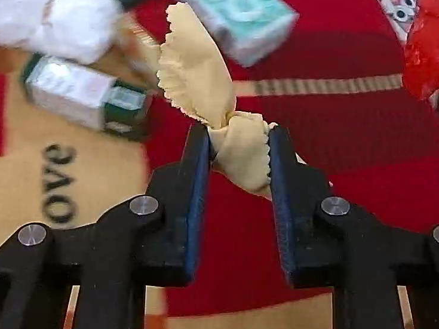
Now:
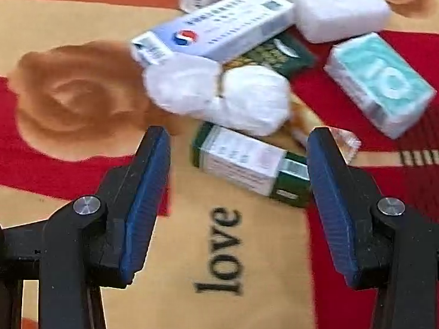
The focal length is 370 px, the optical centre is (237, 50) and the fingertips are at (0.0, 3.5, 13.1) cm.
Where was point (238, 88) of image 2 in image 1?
[63, 12]
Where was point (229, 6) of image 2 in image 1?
out of view
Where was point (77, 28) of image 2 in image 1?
out of view
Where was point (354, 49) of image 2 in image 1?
out of view
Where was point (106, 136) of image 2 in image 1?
out of view
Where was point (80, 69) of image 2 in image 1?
out of view
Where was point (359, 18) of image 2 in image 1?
out of view
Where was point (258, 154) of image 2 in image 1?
[84, 83]
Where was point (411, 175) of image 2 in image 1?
[268, 106]
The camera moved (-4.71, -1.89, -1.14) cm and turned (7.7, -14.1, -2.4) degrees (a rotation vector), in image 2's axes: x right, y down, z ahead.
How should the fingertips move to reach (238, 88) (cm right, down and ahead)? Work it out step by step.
Match in image 1: (63, 12)
Lens distortion: too large to triangulate
Depth by eye ≈ 21.0 cm
Right of the camera = (x − centre x) × depth / focal length = (238 − 237) × 21.0 / 370 = 0.1 cm
Down from the camera = (y − centre y) × depth / focal length = (88 − 50) × 21.0 / 370 = 2.2 cm
From the fingertips = (right, down, depth) − fingertips = (0.1, 2.2, 21.0) − (0.0, 3.5, 13.1) = (0.1, -1.3, 7.9) cm
Between the fingers? no
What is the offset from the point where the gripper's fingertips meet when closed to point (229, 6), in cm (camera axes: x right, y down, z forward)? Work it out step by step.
Match in image 1: out of view, so can't triangulate
Depth by eye ≈ 29.0 cm
Right of the camera = (x − centre x) × depth / focal length = (229 − 237) × 29.0 / 370 = -0.6 cm
Down from the camera = (y − centre y) × depth / focal length = (6 − 50) × 29.0 / 370 = -3.4 cm
From the fingertips = (right, down, depth) − fingertips = (-0.6, -3.4, 29.0) − (0.0, 3.5, 13.1) = (-0.6, -6.9, 15.9) cm
Between the fingers? no
